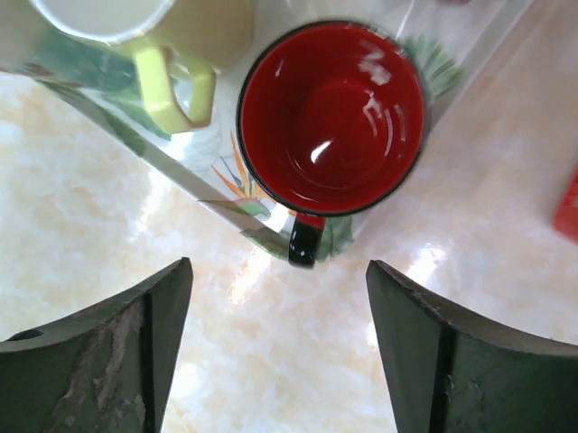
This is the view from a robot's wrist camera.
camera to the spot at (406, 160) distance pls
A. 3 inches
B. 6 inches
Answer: B. 6 inches
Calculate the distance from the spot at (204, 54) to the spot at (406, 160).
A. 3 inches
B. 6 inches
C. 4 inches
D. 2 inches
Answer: C. 4 inches
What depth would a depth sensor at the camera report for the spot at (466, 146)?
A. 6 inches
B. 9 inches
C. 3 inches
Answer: B. 9 inches
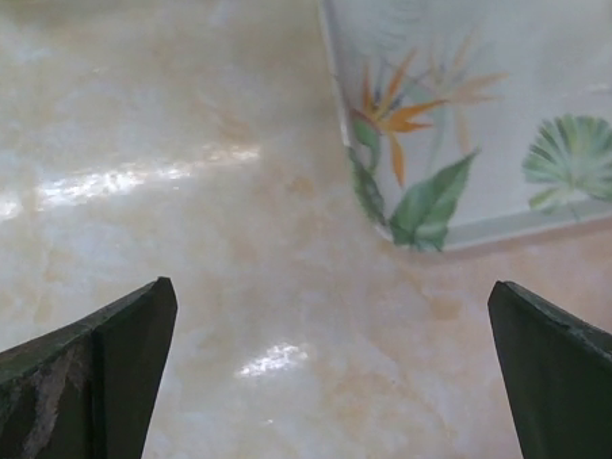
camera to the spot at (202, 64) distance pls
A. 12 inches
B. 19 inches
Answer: A. 12 inches
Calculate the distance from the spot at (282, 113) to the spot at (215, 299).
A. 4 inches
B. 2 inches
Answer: A. 4 inches
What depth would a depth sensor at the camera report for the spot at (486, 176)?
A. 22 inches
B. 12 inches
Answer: B. 12 inches
